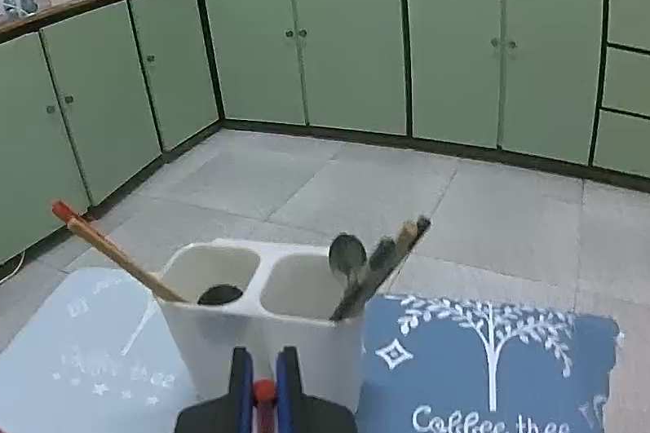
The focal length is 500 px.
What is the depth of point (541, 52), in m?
1.44
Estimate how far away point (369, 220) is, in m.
1.57
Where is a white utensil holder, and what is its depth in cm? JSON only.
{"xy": [290, 287], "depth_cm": 36.5}
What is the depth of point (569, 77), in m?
1.43
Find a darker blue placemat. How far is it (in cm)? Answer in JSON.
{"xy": [457, 430], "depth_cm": 35.3}
